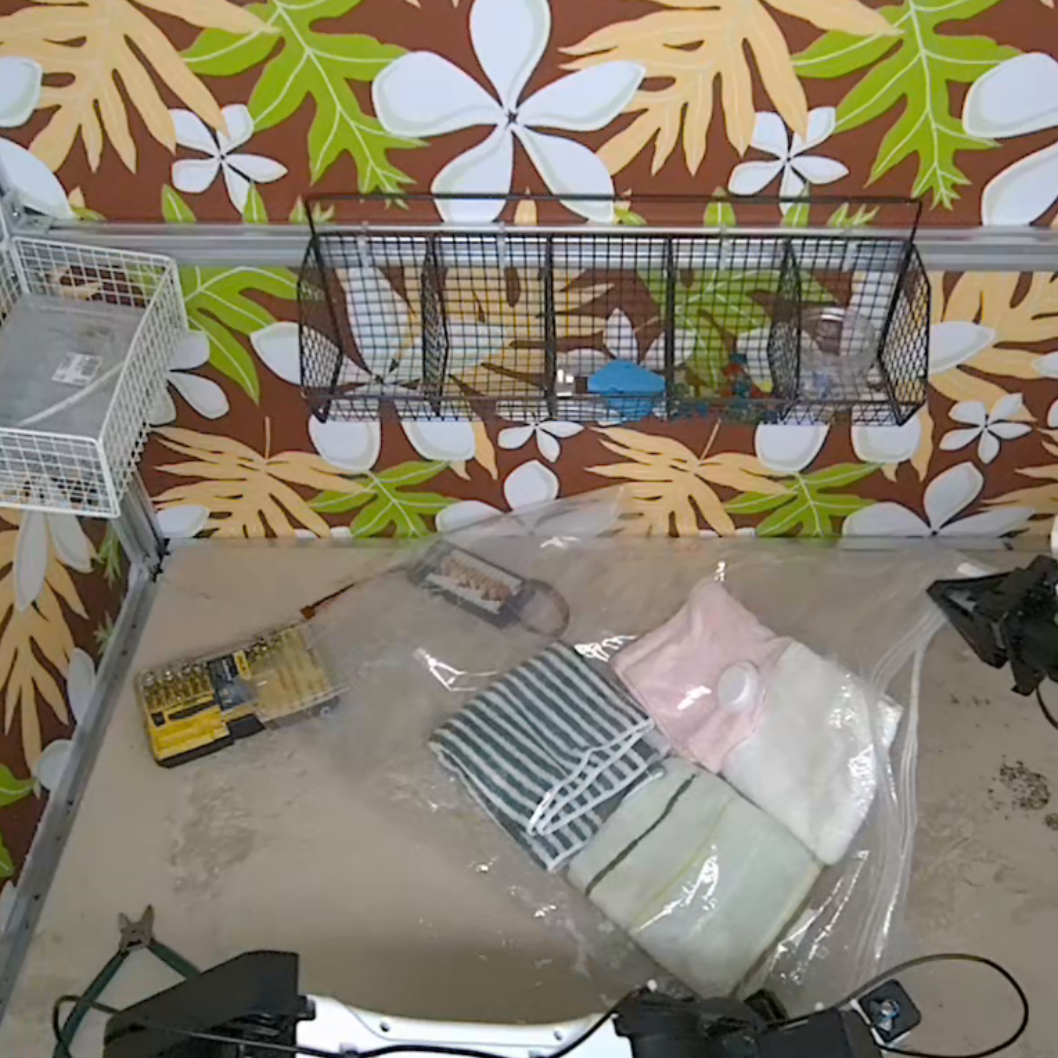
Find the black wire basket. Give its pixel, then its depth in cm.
(450, 310), 99.4 cm
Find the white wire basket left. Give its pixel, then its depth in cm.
(18, 362), 89.0 cm
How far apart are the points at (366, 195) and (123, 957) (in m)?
0.723
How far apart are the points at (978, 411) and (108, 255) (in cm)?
89.9
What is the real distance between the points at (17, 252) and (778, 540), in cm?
86.9
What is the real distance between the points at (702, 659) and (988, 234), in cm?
49.3
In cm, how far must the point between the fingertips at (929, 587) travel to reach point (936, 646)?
5.2
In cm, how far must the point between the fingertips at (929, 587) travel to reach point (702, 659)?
29.7
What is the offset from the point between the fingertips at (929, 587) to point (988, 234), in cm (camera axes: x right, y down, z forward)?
9.5, -34.0, 11.7
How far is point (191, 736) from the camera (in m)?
1.022
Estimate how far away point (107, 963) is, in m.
0.903
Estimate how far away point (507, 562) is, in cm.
120.3
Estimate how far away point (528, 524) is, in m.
1.252
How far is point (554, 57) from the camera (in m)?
0.834
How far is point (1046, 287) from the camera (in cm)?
100.2
